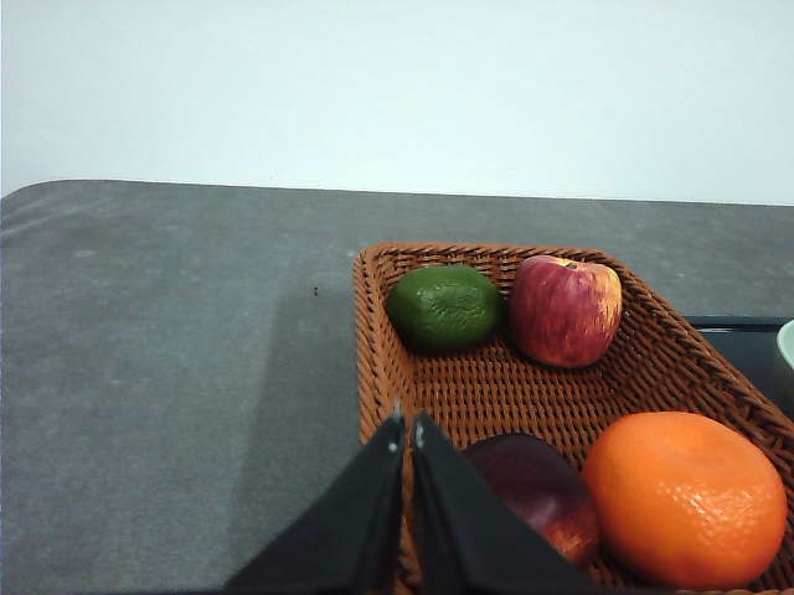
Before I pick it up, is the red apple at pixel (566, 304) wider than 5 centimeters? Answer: Yes
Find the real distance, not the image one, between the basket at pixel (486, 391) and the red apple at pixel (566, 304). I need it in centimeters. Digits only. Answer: 7
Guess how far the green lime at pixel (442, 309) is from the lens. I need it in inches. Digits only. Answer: 14
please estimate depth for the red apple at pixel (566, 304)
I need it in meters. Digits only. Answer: 0.34
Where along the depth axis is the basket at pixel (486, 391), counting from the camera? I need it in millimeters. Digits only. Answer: 350
